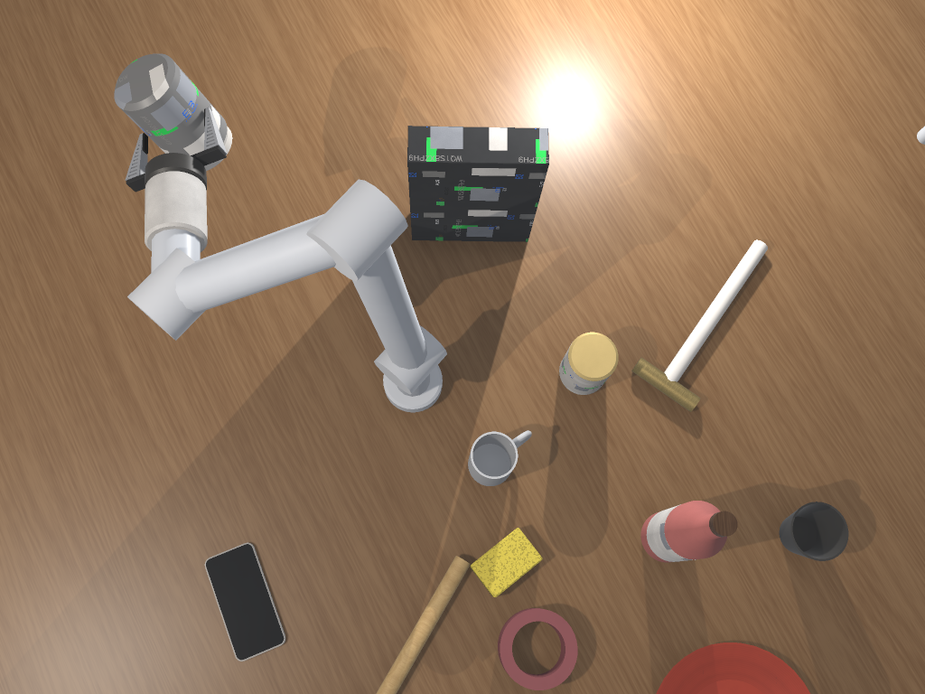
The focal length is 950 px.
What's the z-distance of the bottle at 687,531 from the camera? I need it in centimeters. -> 122 centimeters.
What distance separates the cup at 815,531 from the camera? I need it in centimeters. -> 144 centimeters.
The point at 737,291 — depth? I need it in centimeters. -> 151 centimeters.
